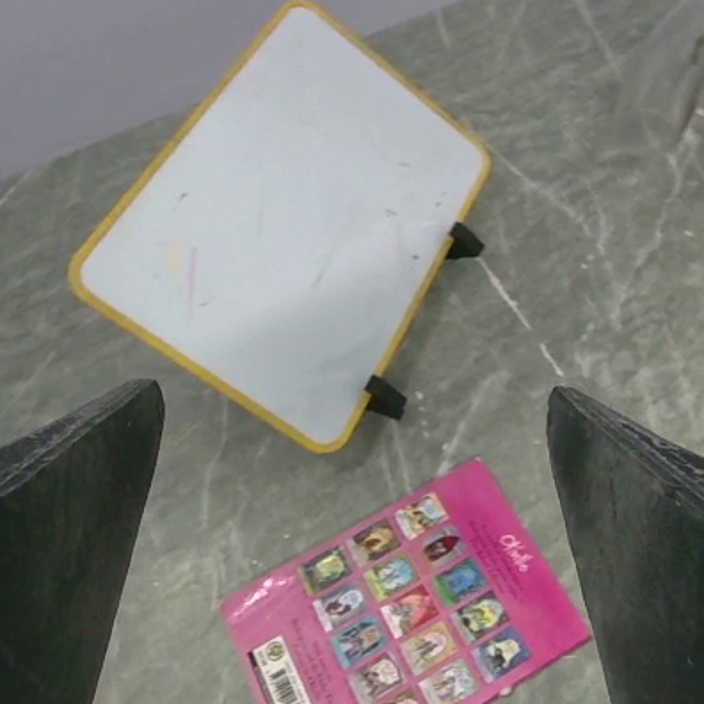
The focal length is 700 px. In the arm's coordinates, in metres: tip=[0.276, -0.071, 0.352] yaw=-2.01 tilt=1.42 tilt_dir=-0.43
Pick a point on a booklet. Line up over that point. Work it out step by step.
Booklet: pixel (393, 628)
Going straight down, the gripper lands at: (415, 619)
Gap right in the picture ≈ -0.013 m
Gap up in the picture ≈ -0.005 m
Picture right, in the arm's axes = (cos(yaw), sin(yaw)) = (cos(-2.01), sin(-2.01)) = (-0.425, -0.905)
Picture up, in the arm's axes = (-sin(yaw), cos(yaw)) = (0.905, -0.425)
Move = gap right * picture right + gap up * picture up = -0.013 * (-0.425, -0.905) + (-0.005) * (0.905, -0.425) = (0.001, 0.014) m
Goal = tip + move = (0.276, -0.071) + (0.001, 0.014) = (0.277, -0.057) m
Length of the move = sqrt(0.001^2 + 0.014^2) = 0.014 m
Lined up already (within 0.02 m)? 0.014 < 0.02, so yes
